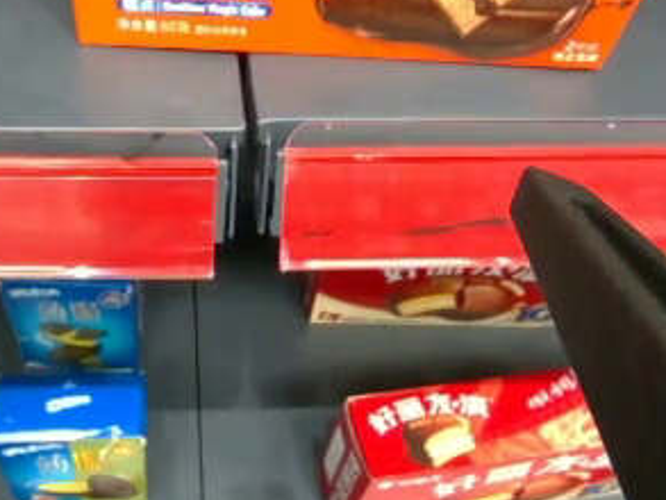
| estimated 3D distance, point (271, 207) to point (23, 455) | 319 millimeters |
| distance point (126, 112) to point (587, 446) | 404 millimeters |
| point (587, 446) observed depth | 518 millimeters |
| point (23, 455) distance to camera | 455 millimeters |
